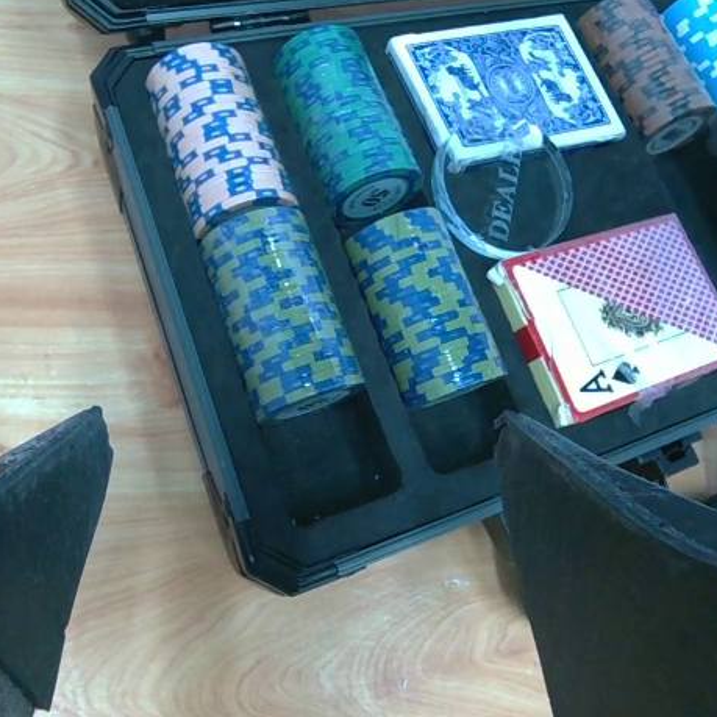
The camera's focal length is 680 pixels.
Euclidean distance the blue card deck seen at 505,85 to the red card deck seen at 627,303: 10 centimetres.
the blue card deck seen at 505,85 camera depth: 28 centimetres.
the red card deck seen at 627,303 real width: 6 centimetres.
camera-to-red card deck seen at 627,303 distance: 26 centimetres.
